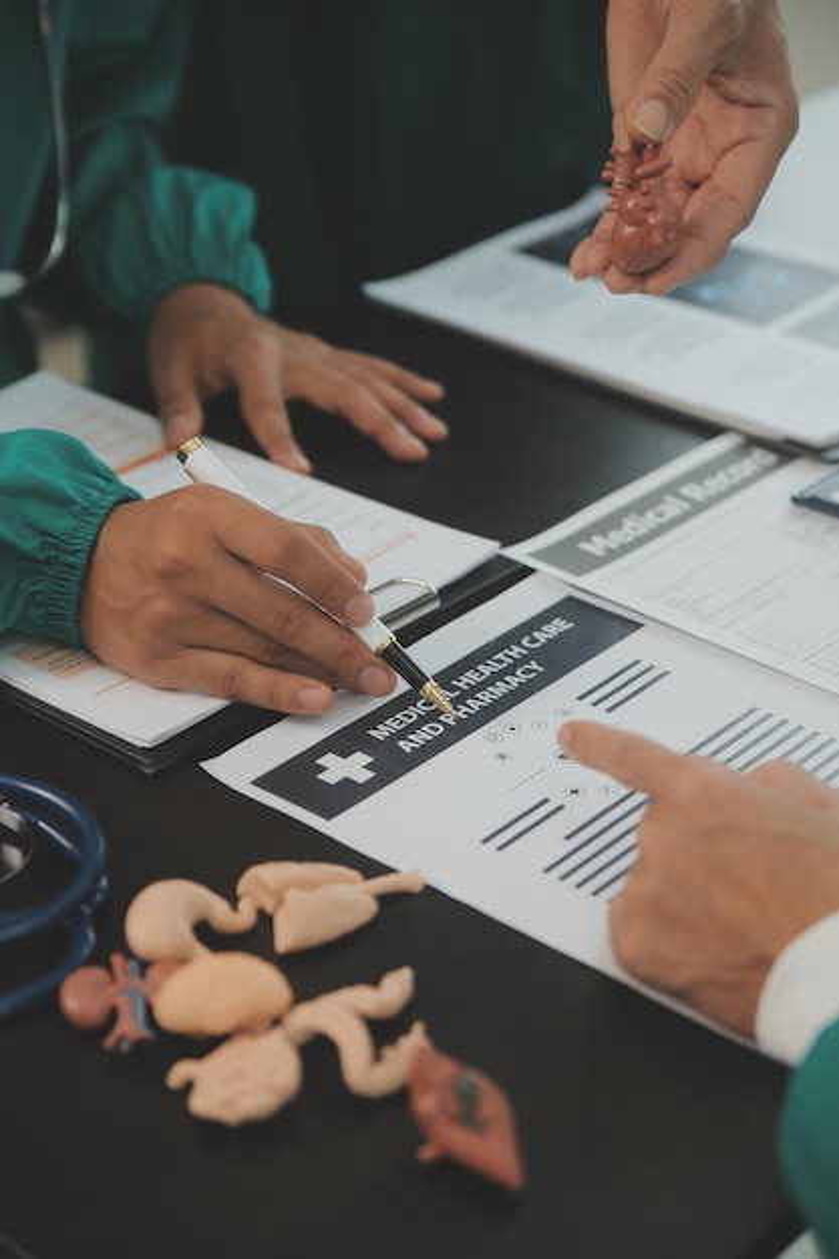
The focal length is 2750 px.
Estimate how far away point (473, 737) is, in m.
0.909
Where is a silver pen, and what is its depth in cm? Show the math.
Location: (369, 632)
Edges: (184, 443), (451, 712)
Span in the image = √((451 - 184)² + (712 - 443)²) = 379 px
Real span ≈ 13.0 cm
Depth = focal length · real span / span in the image = 2750 · 13.0 / 379 = 94.3 cm
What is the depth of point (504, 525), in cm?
103.8
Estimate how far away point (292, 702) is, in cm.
91.5
